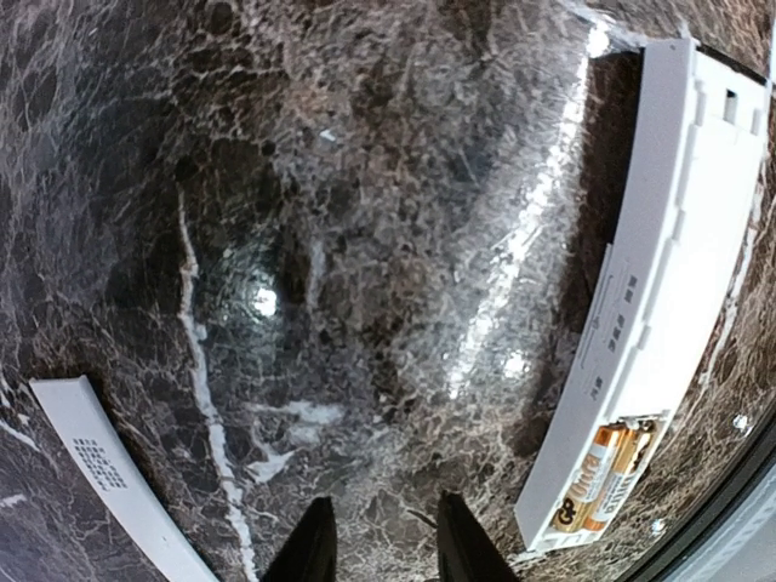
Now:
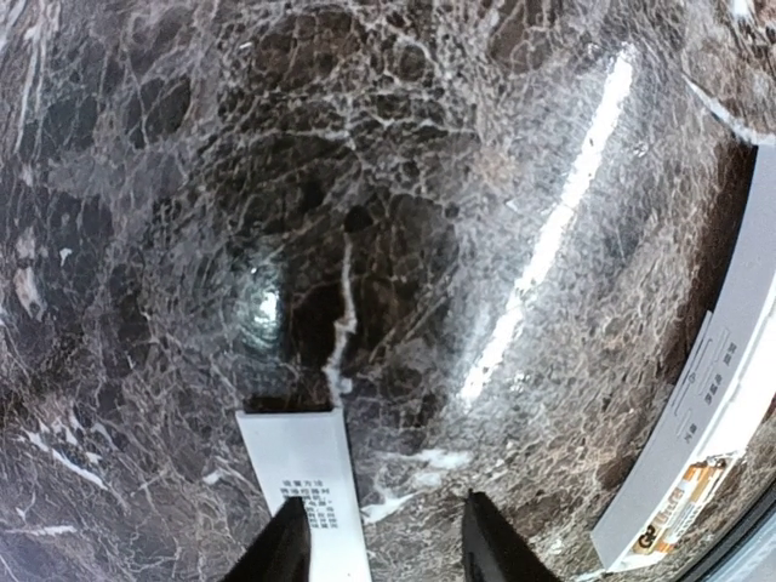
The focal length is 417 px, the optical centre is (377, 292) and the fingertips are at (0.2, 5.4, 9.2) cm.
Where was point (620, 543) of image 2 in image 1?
[538, 518]
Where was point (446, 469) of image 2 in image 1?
[320, 424]
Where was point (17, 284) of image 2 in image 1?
out of view
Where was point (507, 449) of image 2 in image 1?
[381, 403]
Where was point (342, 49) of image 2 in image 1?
[164, 18]
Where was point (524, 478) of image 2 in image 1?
[411, 438]
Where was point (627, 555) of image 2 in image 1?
[547, 533]
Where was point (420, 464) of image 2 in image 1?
[291, 418]
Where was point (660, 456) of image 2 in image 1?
[570, 417]
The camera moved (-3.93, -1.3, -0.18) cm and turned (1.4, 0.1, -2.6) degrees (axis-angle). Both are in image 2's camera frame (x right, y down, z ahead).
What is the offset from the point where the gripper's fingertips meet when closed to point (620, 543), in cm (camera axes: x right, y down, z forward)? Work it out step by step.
In image 1: (538, 518)
Lens distortion: too large to triangulate
Depth ≈ 11.3 cm
Right of the camera ≈ 8.7 cm
Down from the camera ≈ 9.0 cm
Offset = (right, down, depth) - fingertips = (8.7, 9.0, 11.3) - (0.2, 5.4, 9.2) = (8.5, 3.6, 2.1) cm
Between the fingers? no
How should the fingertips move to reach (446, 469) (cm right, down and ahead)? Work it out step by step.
In image 1: (320, 424)
Lens distortion: small
Corrected for the turn = (320, 424) rotated by (-1.4, -0.1, 2.6) degrees = (313, 433)
Disparity in x = 313 - 446 = -133 px
Pixels from centre = 313 - 377 = -64 px
Depth = (focal length · move right - pixels from centre · move ahead) / disparity = (417 · (-3.93) - (-64) · (-0.18)) / (-133) = (-1638.81 - 11.52) / (-133) = -1650.33 / (-133) = 12.4 cm
Right of the camera ≈ 2.2 cm
Down from the camera ≈ 5.7 cm
Offset = (right, down, depth) - fingertips = (2.2, 5.7, 12.4) - (0.2, 5.4, 9.2) = (2.0, 0.3, 3.2) cm
Between the fingers? no
